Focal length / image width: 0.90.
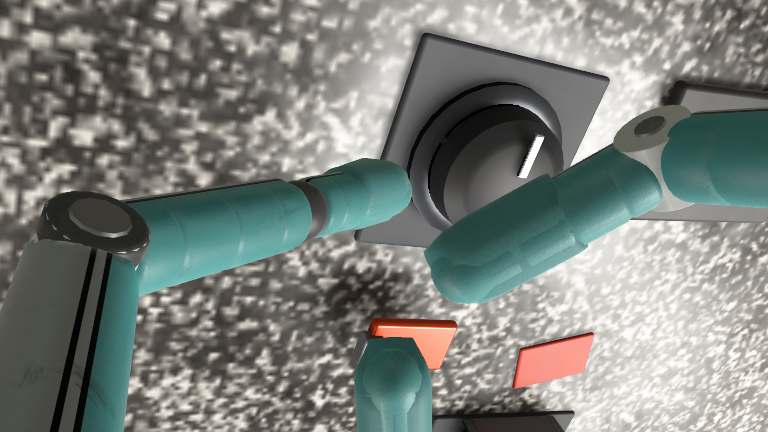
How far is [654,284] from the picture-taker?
0.544 metres

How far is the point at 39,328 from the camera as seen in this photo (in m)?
0.075

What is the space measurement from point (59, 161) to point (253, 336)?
160 millimetres

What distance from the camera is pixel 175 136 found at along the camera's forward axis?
348mm

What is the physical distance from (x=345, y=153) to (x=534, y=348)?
9.38 inches

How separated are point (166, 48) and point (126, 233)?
0.252 meters

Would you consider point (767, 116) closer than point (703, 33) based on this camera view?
Yes

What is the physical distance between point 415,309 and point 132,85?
23.5 cm

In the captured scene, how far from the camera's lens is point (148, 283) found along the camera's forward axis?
10.1cm

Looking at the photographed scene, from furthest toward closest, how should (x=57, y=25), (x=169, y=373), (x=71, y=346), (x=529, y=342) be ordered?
(x=529, y=342)
(x=169, y=373)
(x=57, y=25)
(x=71, y=346)

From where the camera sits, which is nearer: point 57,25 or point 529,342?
point 57,25

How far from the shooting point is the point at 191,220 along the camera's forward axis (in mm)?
108

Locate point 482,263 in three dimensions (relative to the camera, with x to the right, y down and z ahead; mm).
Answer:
(17, 8, 118)

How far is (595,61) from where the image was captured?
41.3 centimetres

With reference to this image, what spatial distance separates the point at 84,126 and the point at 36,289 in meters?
0.275

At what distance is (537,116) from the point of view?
1.292ft

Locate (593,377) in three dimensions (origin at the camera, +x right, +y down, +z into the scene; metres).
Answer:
(0.175, 0.135, 0.581)

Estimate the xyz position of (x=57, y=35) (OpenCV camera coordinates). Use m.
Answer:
(-0.144, -0.079, 0.306)

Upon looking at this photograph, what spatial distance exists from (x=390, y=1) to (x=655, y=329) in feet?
1.232

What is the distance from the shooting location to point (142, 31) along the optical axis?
1.041 feet

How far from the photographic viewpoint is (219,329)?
0.421 meters

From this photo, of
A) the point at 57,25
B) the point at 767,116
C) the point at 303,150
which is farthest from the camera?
the point at 303,150

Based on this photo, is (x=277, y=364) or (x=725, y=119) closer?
(x=725, y=119)
